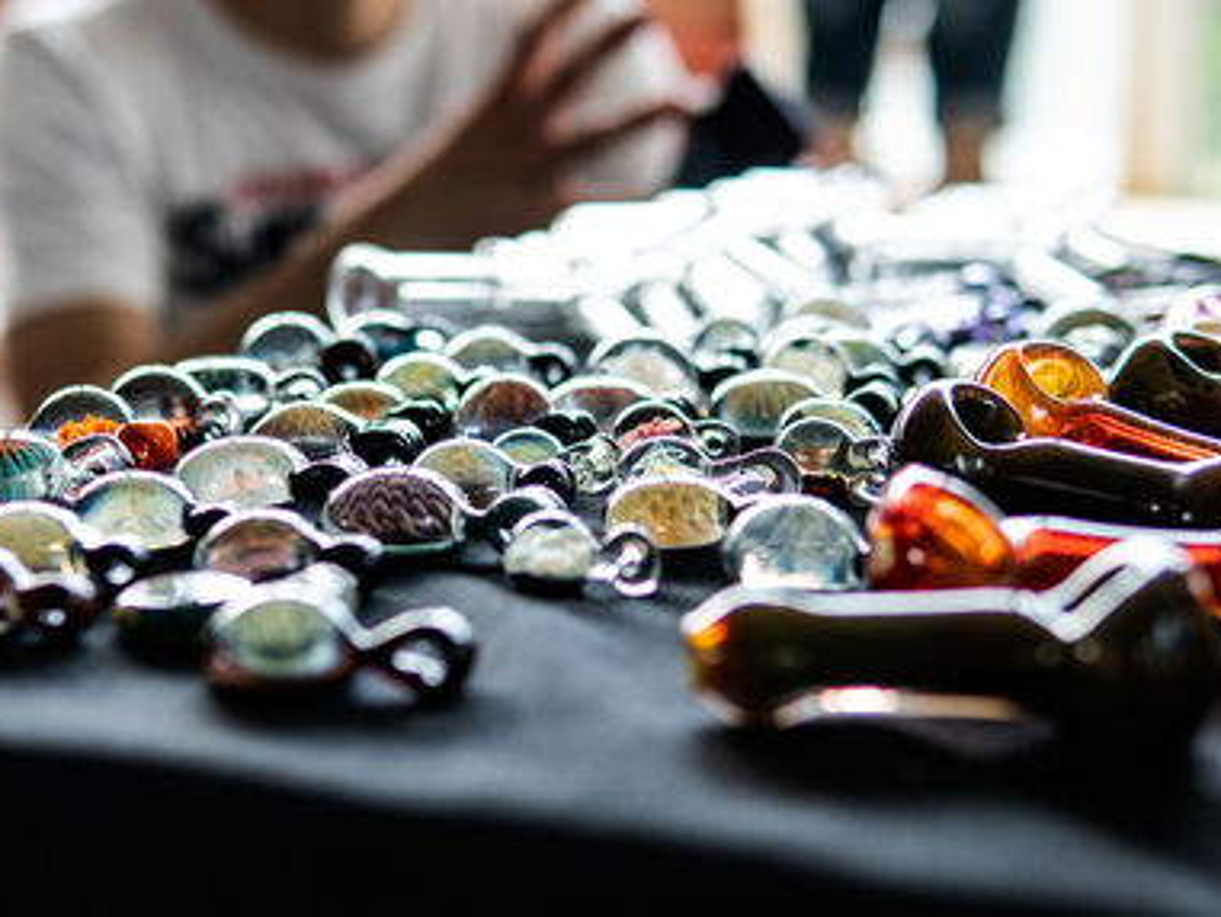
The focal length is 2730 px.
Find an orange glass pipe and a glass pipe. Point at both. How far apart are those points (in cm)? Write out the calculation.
Orange glass pipe: at (1055, 546), depth: about 57.3 cm
Glass pipe: at (966, 652), depth: about 51.8 cm
Gap in the image plane: about 3.3 cm
Depth gap = 57.3 - 51.8 = 5.5 cm
Distance = sqrt(gap in the image plane^2 + depth gap^2) = sqrt(3.3^2 + 5.5^2) = 6.4 cm
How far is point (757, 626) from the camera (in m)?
0.518
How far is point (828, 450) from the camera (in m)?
0.674
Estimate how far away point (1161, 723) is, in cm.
50.4
